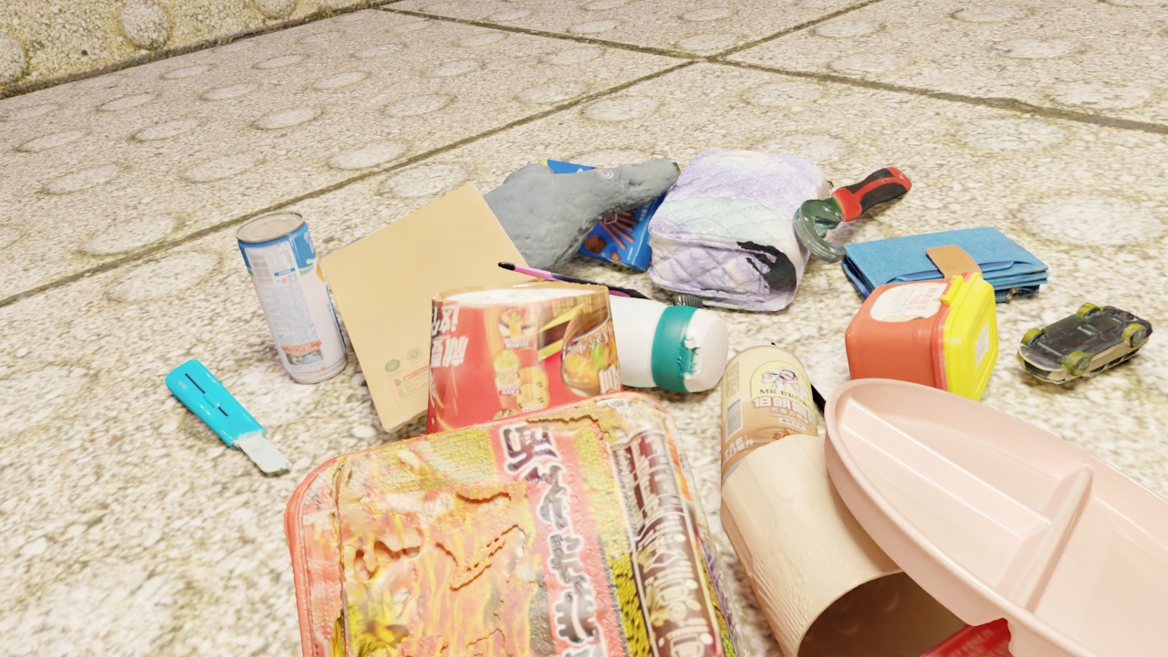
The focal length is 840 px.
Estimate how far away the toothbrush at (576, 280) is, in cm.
65.1
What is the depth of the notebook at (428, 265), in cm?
64.9
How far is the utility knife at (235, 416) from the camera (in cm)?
64.9
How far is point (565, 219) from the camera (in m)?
0.72
